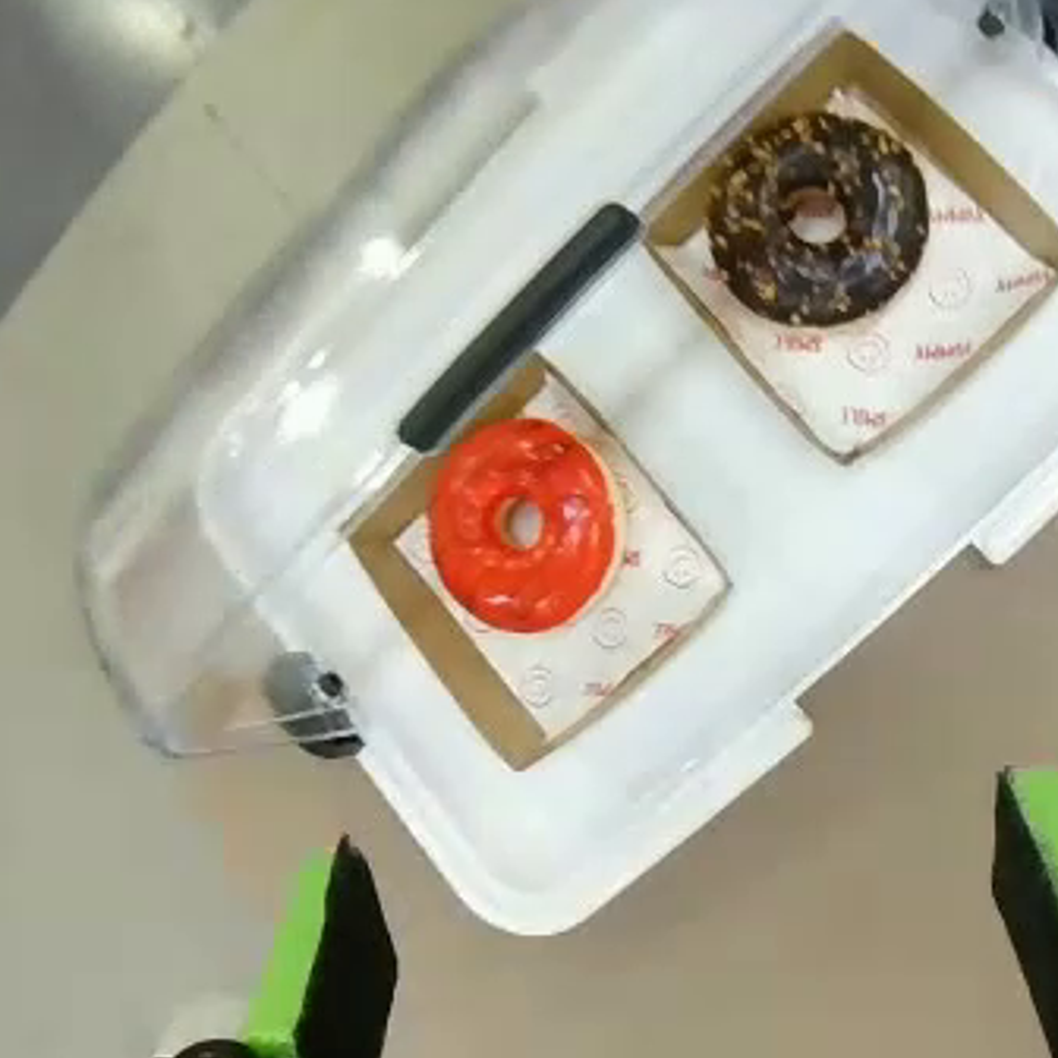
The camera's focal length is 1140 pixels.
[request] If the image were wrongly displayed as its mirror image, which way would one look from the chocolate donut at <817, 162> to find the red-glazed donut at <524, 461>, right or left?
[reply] right
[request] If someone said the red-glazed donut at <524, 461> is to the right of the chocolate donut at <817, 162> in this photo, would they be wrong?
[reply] yes
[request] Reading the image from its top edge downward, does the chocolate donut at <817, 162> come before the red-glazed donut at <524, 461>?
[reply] yes
